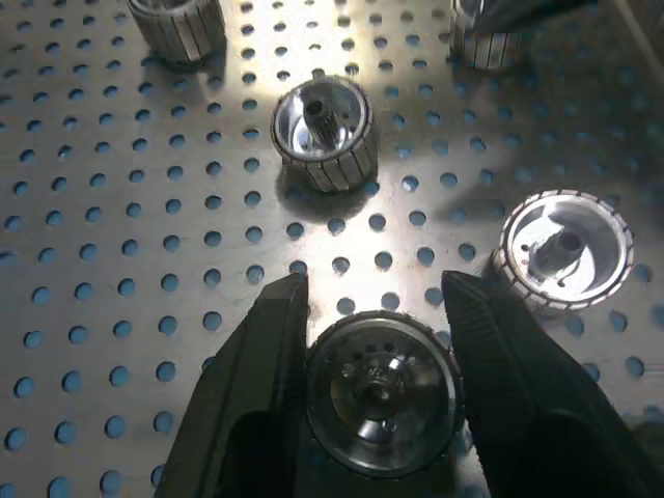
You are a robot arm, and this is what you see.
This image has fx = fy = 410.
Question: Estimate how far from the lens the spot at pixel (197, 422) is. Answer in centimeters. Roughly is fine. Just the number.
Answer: 6

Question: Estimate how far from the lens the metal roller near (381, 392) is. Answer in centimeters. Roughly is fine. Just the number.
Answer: 10

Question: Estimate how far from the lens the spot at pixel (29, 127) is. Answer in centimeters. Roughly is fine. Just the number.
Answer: 17

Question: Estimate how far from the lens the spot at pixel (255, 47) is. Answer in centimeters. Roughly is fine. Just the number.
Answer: 18

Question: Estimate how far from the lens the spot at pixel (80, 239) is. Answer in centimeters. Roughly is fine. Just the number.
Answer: 15

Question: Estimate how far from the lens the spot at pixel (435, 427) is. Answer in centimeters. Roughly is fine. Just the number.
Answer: 10

